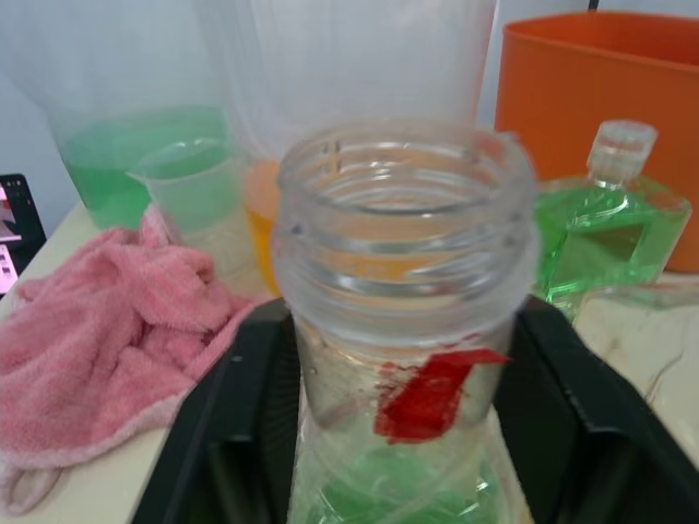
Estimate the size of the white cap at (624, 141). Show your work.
True size ≈ 3.5 cm
Endpoints: (612, 178), (631, 121)
Apparent size = √((631 − 612)² + (178 − 121)²) = 60 px
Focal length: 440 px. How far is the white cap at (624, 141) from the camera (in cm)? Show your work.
Distance from the camera = focal length × true size ÷ apparent size = 440 × 3.5 ÷ 60 = 25.7 cm
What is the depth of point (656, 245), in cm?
26.3
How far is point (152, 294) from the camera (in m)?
0.27
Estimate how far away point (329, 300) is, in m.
0.07
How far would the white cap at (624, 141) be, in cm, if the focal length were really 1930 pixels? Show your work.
Distance from the camera = focal length × true size ÷ apparent size = 1930 × 3.5 ÷ 60 = 112.6 cm
